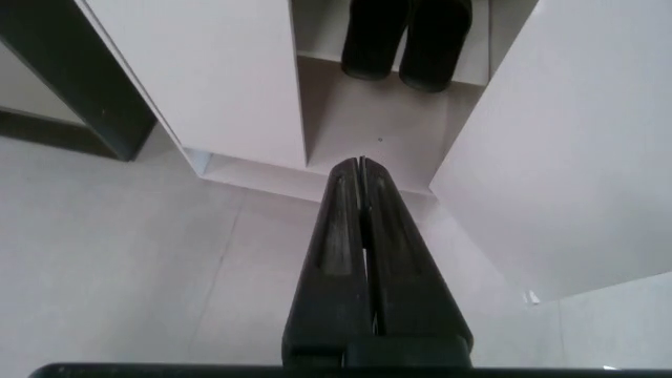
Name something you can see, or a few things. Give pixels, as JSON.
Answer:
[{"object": "floor", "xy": [158, 261]}]

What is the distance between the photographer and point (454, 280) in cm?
67.4

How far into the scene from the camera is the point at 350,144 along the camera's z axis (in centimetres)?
67.0

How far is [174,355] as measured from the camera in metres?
0.640

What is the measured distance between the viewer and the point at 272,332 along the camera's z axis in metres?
0.652

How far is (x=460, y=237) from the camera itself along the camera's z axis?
2.309 ft

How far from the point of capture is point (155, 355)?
0.640 m
